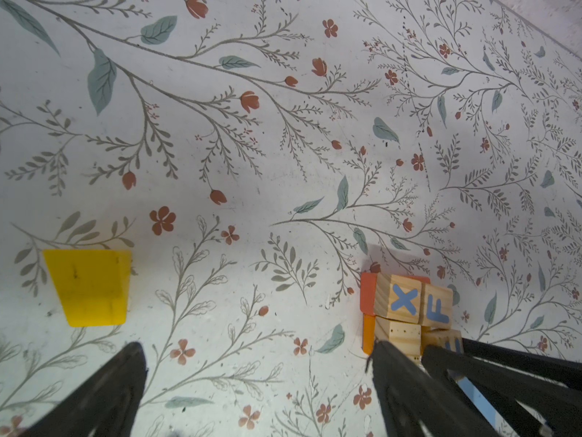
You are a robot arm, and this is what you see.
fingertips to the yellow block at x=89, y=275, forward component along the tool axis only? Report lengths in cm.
~3.4 cm

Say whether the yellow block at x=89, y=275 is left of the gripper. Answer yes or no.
yes

